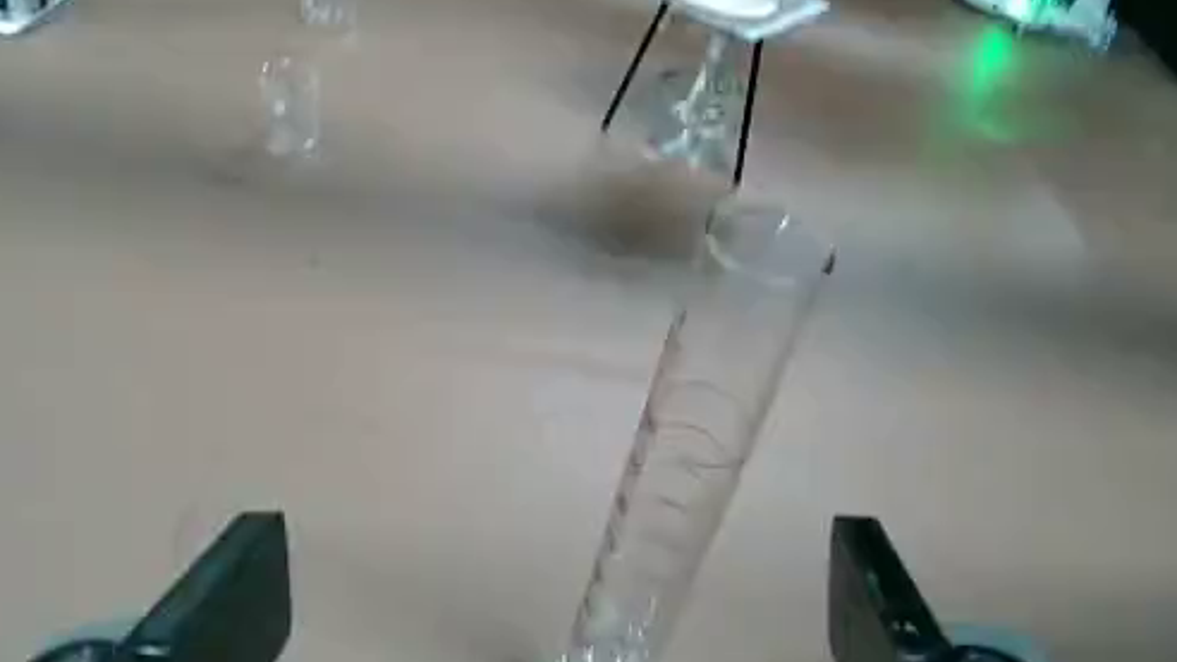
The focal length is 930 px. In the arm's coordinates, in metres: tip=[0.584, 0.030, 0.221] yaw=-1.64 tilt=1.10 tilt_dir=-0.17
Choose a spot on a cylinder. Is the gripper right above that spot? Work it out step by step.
Cylinder: pixel (682, 455)
Spot straight below the gripper: below the picture
Gap right in the picture ~ 0.035 m
Gap up in the picture ~ 0.065 m
Picture right, in the arm's axes = (cos(yaw), sin(yaw)) = (cos(-1.64), sin(-1.64)) = (-0.069, -0.998)
Picture up, in the arm's axes = (-sin(yaw), cos(yaw)) = (0.998, -0.069)
Move = gap right * picture right + gap up * picture up = 0.035 * (-0.069, -0.998) + 0.065 * (0.998, -0.069) = (0.062, -0.039) m
Goal = tip + move = (0.584, 0.030) + (0.062, -0.039) = (0.646, -0.009) m
Distance to move = sqrt(0.062**2 + (-0.039)**2) = 0.073 m
Lined up (within 0.02 m)? 0.073 >= 0.02, so no
